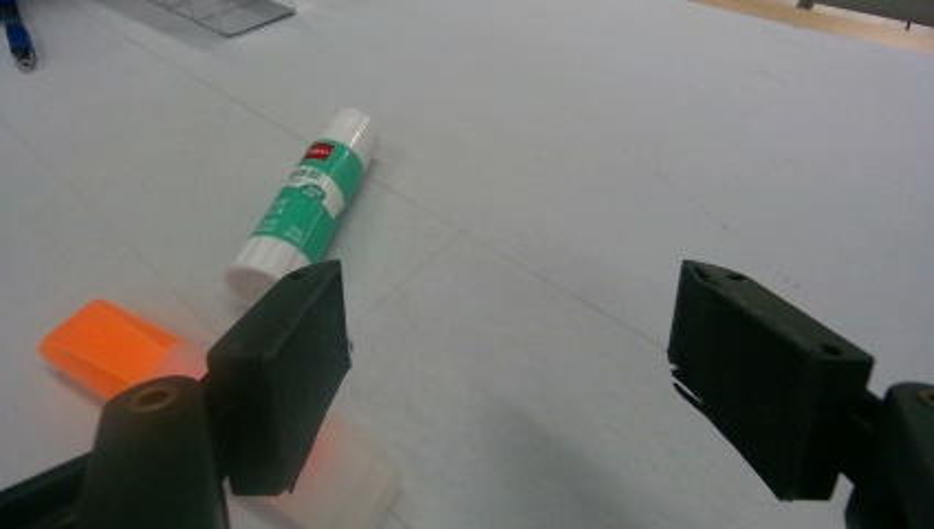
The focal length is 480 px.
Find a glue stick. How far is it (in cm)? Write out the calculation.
Position in the image: (307, 201)
Opposite edges: (281, 191), (336, 227)
Size in pixels = √((336 − 281)² + (227 − 191)²) = 66 px
True size ≈ 2.3 cm
Distance from the camera = focal length × true size / size in pixels = 480 × 2.3 / 66 = 16.7 cm
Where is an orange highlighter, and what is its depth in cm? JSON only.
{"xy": [104, 349], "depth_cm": 14.4}
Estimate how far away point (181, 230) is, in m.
0.20
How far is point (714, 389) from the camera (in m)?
0.08
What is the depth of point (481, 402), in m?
0.15
